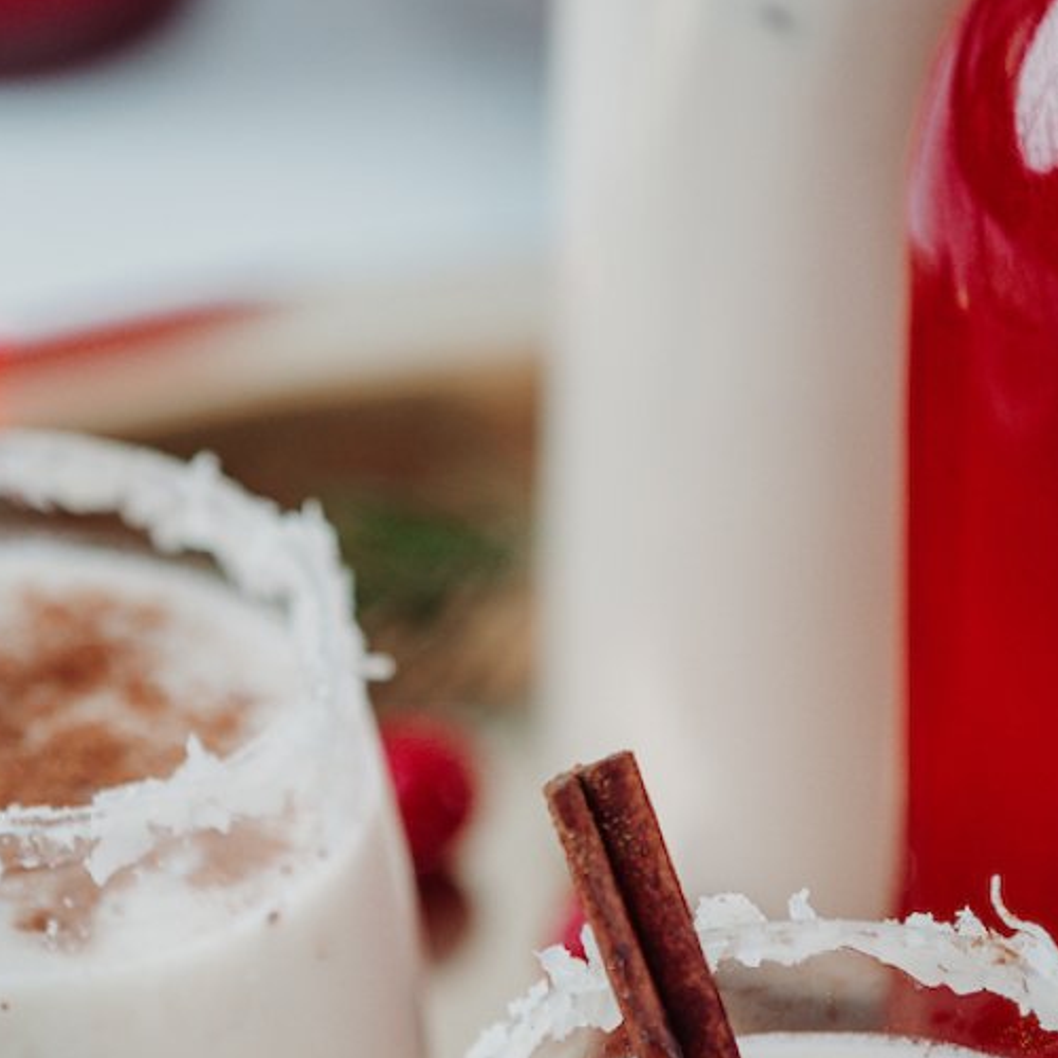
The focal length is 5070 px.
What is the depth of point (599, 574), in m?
0.61
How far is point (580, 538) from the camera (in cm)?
61.3
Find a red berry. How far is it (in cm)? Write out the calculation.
Pixel: (430, 786)
Endpoints: (417, 714), (439, 870)
Size in pixels = sqrt((439 - 417)**2 + (870 - 714)**2) = 158 px
Real size ~ 2.0 cm
Depth = focal length * real size / size in pixels = 5070 * 2.0 / 158 = 64.2 cm
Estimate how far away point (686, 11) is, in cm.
55.4
